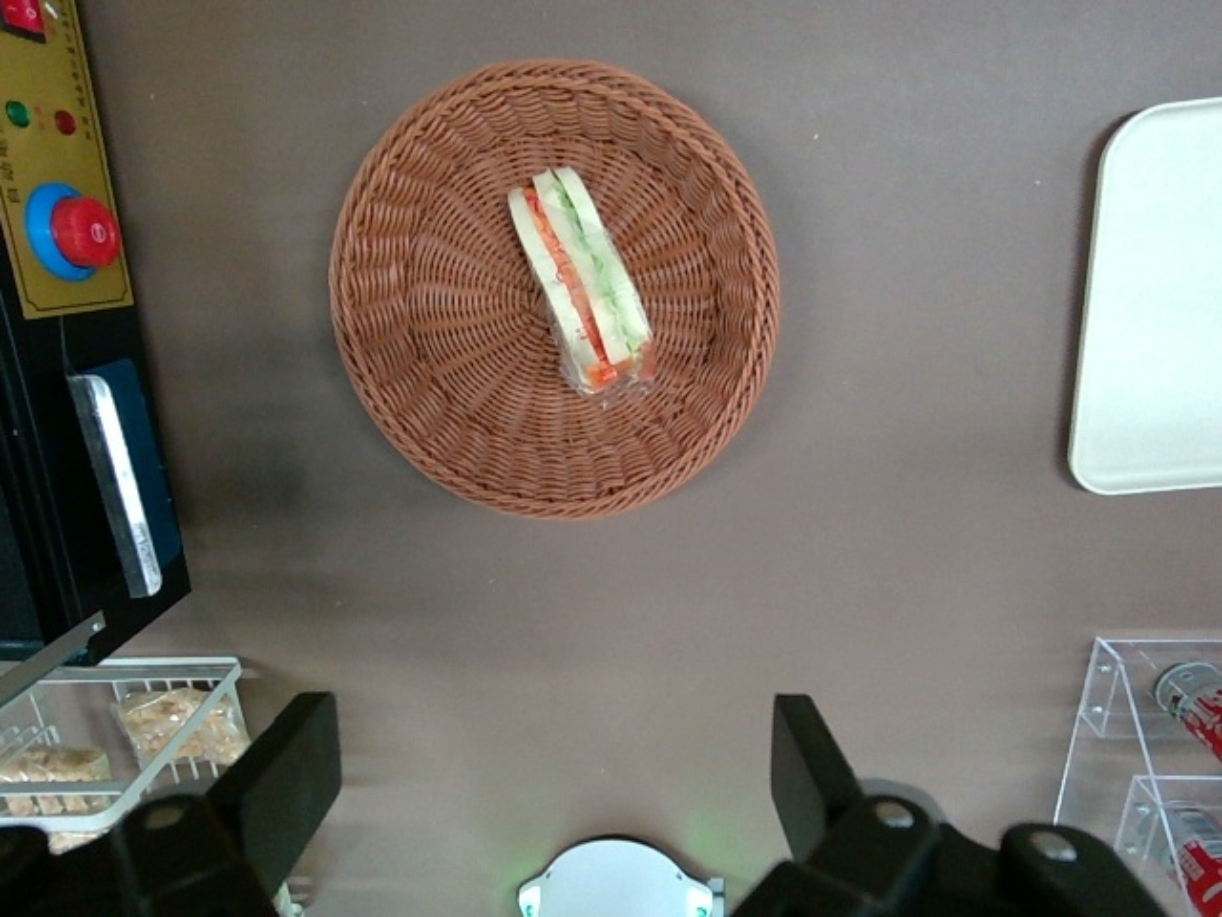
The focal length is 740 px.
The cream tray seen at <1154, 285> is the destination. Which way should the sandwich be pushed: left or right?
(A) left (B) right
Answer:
B
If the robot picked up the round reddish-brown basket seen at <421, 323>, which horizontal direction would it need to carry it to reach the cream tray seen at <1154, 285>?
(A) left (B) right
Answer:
B
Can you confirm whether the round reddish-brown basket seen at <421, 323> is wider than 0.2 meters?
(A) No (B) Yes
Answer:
B
